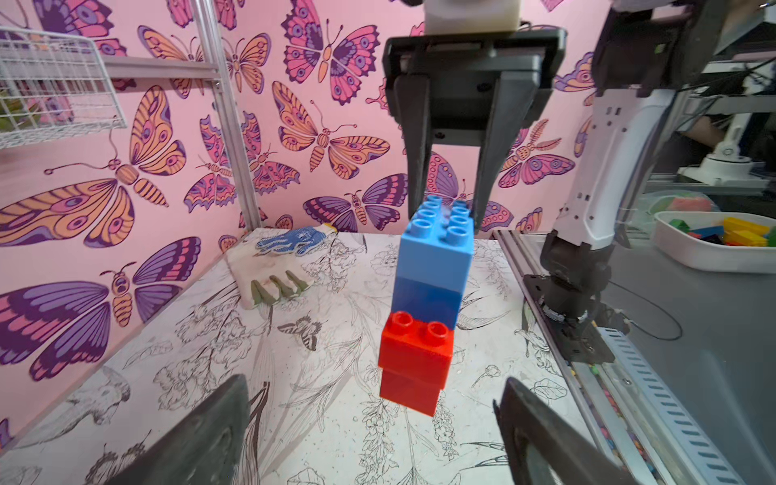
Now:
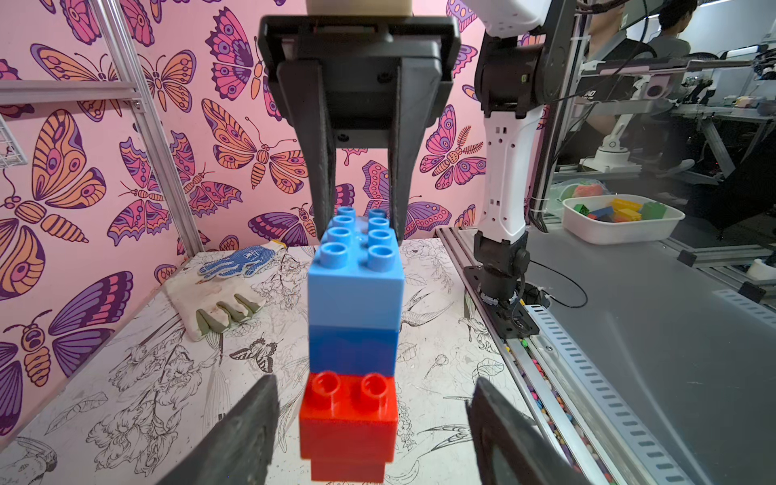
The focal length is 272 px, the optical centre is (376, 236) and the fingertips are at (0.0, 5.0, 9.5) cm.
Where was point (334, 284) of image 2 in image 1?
[419, 249]
